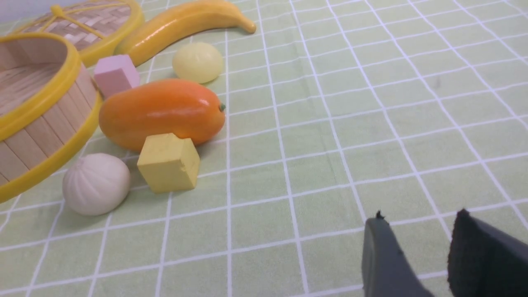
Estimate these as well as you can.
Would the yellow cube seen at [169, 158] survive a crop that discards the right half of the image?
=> Yes.
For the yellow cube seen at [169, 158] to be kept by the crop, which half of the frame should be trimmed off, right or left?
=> Right.
